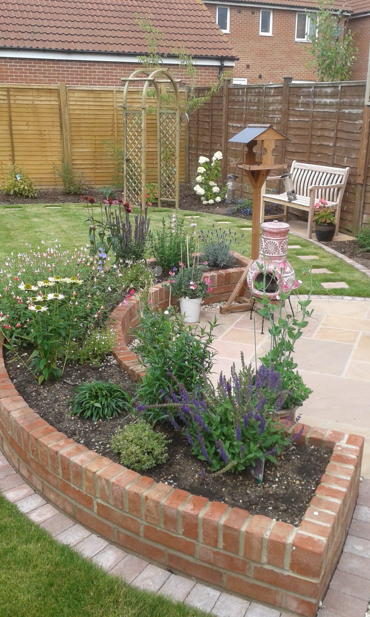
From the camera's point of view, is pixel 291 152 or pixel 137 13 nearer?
pixel 291 152

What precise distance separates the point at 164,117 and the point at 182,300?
8.06 meters

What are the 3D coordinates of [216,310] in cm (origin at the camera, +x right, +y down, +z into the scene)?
(31, 2, 563)

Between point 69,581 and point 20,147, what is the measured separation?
1182 cm

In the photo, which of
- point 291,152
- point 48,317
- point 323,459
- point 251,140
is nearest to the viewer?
point 323,459

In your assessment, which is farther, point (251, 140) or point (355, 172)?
point (355, 172)

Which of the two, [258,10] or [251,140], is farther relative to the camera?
[258,10]

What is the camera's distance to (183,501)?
2268 millimetres

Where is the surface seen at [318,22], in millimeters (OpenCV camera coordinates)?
(4619, -9843, 19438)

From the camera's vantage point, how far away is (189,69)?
12102mm

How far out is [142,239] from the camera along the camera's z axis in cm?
550

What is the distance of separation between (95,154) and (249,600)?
39.7ft

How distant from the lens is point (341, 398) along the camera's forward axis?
12.6ft

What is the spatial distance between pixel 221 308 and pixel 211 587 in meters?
3.39

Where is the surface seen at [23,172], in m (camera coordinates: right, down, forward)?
(-3.51, -2.94, 12.22)

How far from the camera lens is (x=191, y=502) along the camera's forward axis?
2264 mm

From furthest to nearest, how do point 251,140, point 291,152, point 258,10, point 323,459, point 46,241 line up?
1. point 258,10
2. point 291,152
3. point 46,241
4. point 251,140
5. point 323,459

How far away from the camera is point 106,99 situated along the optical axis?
12.8m

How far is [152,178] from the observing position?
12.9 metres

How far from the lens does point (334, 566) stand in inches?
91.2

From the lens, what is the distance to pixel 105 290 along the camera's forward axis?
4.74 meters

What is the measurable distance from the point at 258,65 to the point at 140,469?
2275 centimetres

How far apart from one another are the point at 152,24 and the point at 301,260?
36.3 ft
